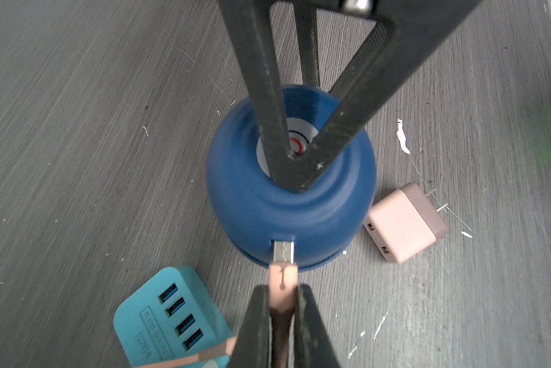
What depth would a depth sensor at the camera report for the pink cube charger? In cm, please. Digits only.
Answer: 17.9
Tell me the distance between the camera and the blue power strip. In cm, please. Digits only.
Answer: 15.5
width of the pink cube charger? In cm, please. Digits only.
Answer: 5.0
